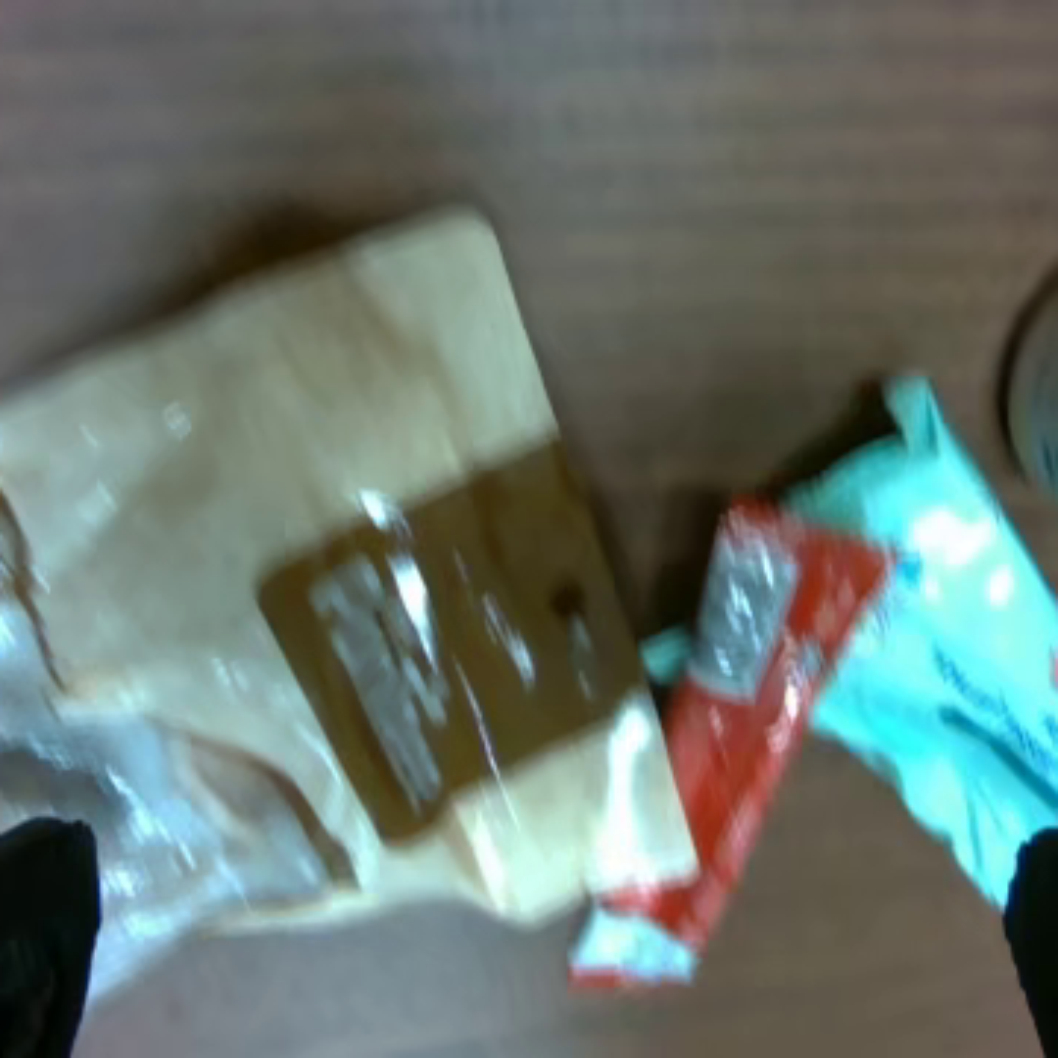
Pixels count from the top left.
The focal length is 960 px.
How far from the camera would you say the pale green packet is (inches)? 7.9 inches
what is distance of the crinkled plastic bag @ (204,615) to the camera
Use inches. 6.9 inches
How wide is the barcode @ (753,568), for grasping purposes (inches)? 0.6 inches
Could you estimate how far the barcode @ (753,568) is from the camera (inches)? 7.2 inches
